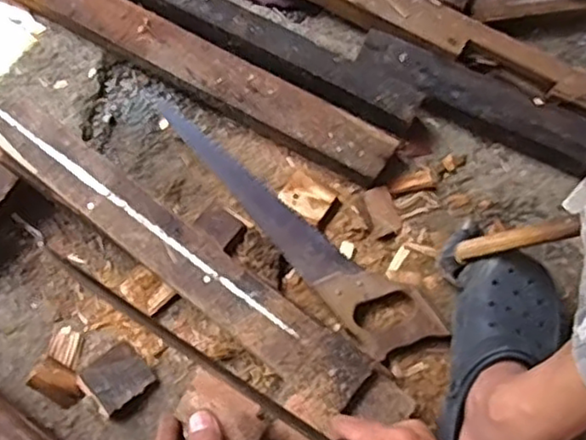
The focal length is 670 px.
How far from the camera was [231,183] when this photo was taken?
2.647ft

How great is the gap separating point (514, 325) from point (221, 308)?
31.6 cm

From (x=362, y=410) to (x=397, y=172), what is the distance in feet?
1.041

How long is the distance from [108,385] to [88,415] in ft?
0.178

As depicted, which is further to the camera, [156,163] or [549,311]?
[156,163]

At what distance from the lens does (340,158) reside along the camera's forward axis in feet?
2.679

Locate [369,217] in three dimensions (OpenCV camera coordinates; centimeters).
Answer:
(9.3, -0.3, 82.0)

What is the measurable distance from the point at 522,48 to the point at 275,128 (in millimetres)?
330

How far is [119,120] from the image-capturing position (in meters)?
0.886

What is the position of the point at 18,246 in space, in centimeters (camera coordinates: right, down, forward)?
(-34.2, 3.3, 81.4)

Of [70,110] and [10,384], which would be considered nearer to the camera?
[10,384]

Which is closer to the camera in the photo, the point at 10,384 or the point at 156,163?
the point at 10,384

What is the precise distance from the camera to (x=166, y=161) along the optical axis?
869mm

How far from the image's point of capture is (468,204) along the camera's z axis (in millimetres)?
853

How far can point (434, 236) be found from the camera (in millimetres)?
834

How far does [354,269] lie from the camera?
79.2 centimetres

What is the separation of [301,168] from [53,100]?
33.9 centimetres

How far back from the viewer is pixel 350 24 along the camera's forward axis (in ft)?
2.962

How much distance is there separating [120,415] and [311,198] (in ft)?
1.102

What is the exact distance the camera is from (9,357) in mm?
768

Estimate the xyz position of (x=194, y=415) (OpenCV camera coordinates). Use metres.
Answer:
(-0.067, 0.133, 0.452)
